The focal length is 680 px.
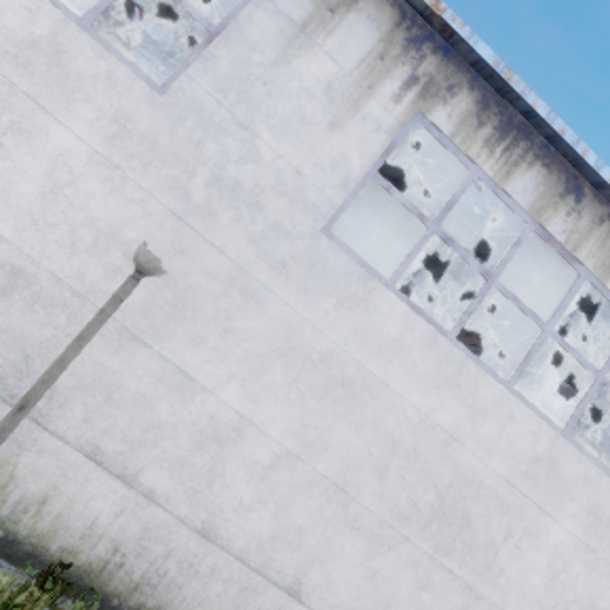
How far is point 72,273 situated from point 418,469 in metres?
4.78

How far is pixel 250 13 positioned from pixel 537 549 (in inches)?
310

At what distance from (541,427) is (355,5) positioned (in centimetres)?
610

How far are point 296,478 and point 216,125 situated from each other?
432 centimetres

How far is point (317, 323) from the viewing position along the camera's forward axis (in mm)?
8354

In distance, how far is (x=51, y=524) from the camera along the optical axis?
7804mm

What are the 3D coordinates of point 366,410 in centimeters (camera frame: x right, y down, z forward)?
(81, 129, 850)

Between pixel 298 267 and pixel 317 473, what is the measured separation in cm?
253

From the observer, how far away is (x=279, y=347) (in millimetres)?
8261

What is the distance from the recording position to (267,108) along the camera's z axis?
8.16 metres

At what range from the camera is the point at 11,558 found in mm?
7734

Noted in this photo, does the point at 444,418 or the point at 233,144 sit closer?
the point at 233,144

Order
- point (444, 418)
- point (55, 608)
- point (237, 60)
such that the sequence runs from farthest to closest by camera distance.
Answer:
point (444, 418) > point (237, 60) > point (55, 608)

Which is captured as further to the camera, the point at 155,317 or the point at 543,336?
the point at 543,336

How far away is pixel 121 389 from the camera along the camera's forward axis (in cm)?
791

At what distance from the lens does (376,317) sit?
850 centimetres

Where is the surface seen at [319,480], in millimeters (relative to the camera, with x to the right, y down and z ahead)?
(236, 2104, 8401)

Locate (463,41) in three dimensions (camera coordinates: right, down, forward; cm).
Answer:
(206, -340, 829)

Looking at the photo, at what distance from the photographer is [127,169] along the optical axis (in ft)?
25.8

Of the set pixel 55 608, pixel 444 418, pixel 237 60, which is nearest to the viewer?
pixel 55 608

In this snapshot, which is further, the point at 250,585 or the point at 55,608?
the point at 250,585

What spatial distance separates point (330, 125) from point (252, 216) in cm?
151

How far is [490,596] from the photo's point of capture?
8.91 meters
